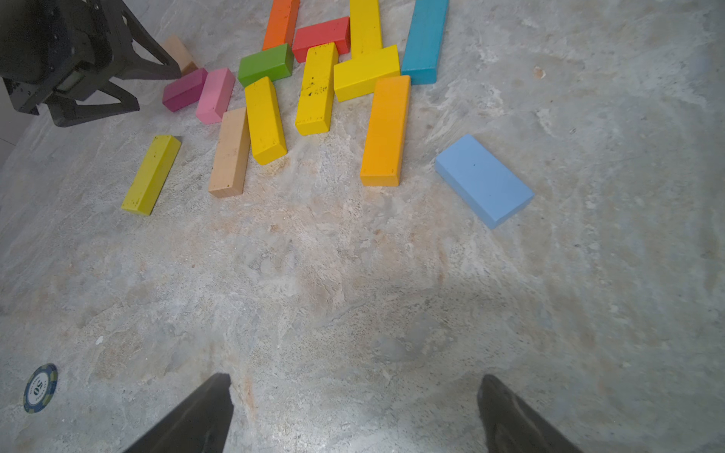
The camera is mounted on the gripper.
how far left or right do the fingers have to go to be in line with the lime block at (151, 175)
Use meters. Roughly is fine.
My estimate is 0.22 meters to the left.

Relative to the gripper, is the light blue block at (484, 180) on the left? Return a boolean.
False

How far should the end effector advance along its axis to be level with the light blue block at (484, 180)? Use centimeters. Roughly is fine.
Estimated 11 centimeters.

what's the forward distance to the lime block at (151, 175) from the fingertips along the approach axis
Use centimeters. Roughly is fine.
The lime block at (151, 175): 22 centimeters.

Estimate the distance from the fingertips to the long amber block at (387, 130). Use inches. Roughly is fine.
The gap is 7 inches.

